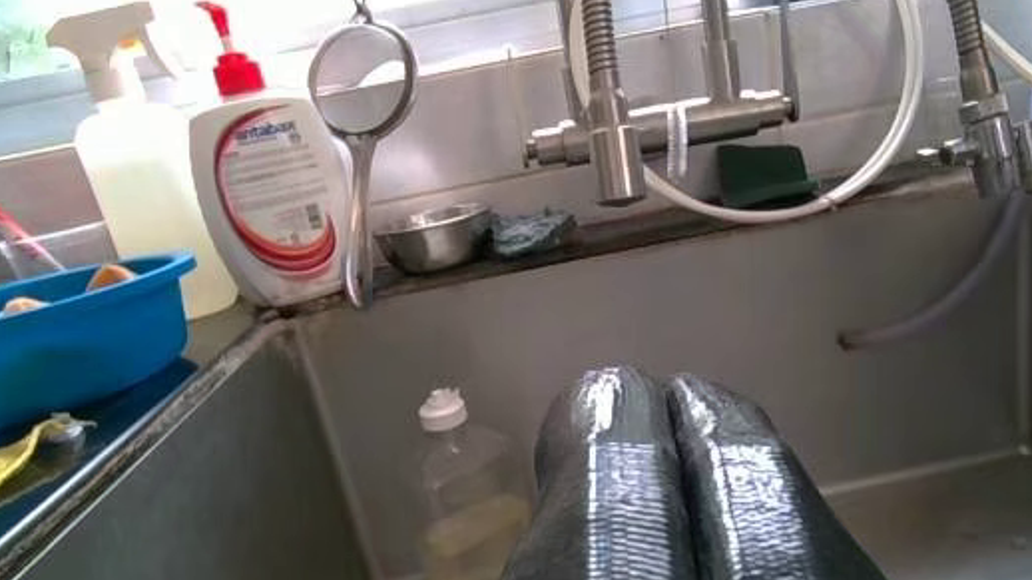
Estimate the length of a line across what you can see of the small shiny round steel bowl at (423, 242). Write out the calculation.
True size ≈ 7.4 cm
Edge pixels: (383, 252), (488, 228)
Size in pixels = √((488 − 383)² + (252 − 228)²) = 108 px
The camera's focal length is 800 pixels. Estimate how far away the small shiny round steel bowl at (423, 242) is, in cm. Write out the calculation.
Depth = focal length × true size / size in pixels = 800 × 7.4 / 108 = 54.8 cm
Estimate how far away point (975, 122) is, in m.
0.431
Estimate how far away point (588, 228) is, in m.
0.586
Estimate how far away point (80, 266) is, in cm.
55.0
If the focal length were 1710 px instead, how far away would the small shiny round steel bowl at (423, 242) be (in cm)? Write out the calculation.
Depth = focal length × true size / size in pixels = 1710 × 7.4 / 108 = 117.2 cm
